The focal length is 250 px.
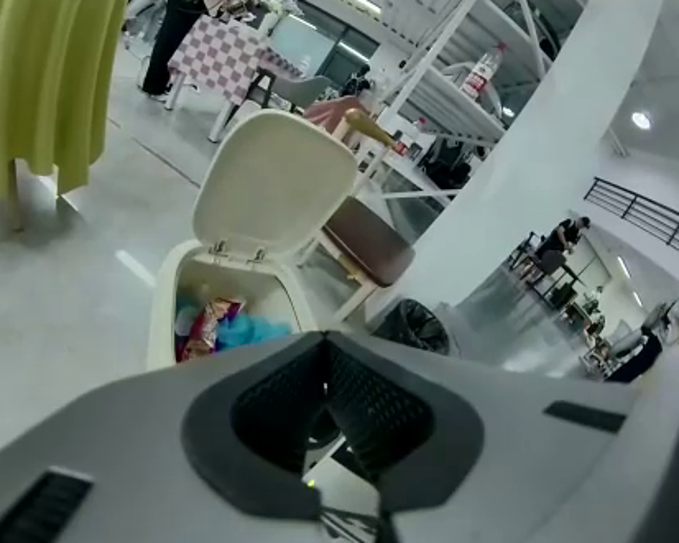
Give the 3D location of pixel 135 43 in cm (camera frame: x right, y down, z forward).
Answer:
(-294.5, -311.3, 192.1)

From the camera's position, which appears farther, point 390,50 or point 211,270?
point 390,50

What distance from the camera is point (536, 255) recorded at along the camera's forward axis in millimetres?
3794

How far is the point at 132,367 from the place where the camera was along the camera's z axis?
0.481m

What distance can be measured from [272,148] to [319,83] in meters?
1.524

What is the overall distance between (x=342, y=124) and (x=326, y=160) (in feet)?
1.046

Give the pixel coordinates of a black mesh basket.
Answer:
(421, 326)

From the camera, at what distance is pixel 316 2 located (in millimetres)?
2960

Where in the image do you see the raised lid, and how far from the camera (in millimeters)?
(277, 185), 308 millimeters

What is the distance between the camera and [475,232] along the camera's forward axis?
0.948m

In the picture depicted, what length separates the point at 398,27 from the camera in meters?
3.055

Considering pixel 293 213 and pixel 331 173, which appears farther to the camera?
pixel 293 213

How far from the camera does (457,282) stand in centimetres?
102.6

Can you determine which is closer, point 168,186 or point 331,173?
point 331,173

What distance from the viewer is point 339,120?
2.299 metres

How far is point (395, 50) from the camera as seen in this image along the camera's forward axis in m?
3.384

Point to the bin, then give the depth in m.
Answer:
(168,298), 0.260 m

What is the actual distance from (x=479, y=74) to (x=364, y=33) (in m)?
4.250

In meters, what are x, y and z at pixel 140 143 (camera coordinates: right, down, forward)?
(-1.027, -0.609, 0.937)

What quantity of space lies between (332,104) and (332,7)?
10.444 ft
